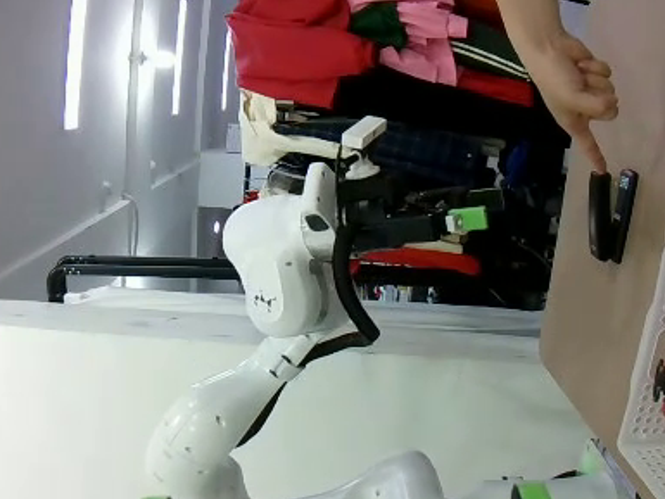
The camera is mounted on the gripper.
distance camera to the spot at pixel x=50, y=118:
2.79 m.
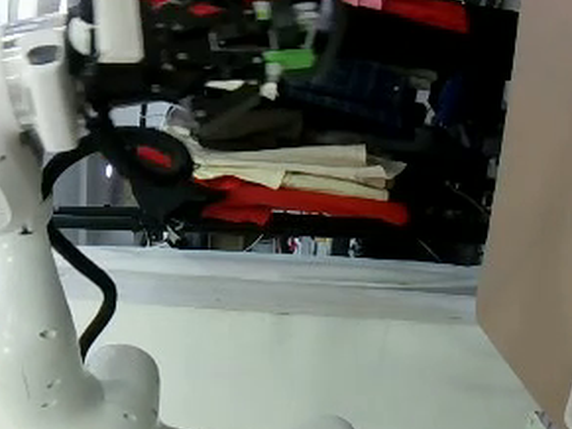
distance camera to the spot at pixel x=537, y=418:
1.04 m.
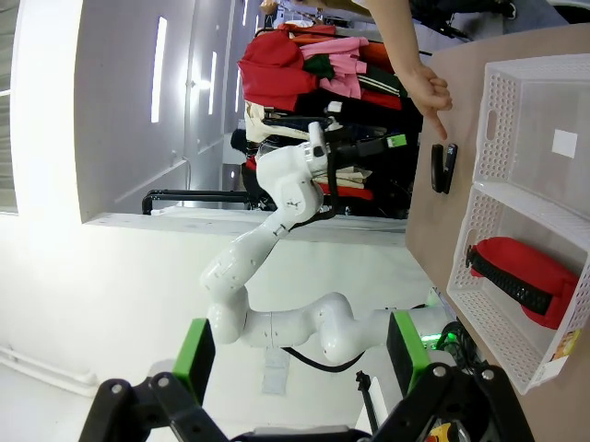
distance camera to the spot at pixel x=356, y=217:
2.26 m.
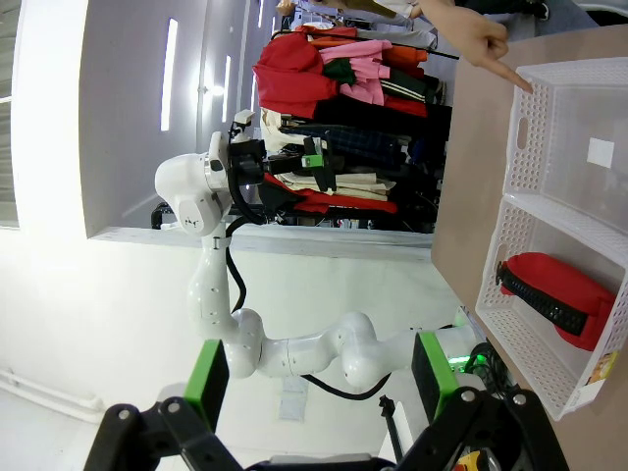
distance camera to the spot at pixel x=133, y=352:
2.14 m.
